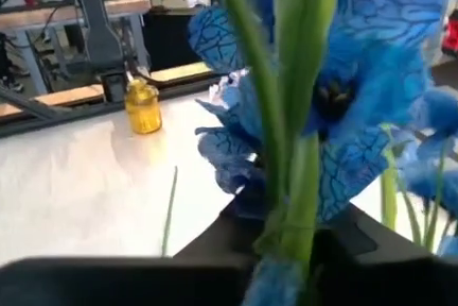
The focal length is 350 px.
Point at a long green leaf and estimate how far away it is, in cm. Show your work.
Pixel: (304, 168)
Edges: (294, 259), (310, 137)
Apparent size = √((310 − 294)² + (259 − 137)²) = 123 px
Actual size ≈ 2.6 cm
Depth = focal length × actual size / apparent size = 350 × 2.6 / 123 = 7.4 cm
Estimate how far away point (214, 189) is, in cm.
52.2
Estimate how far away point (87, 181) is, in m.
0.556
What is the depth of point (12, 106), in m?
0.766
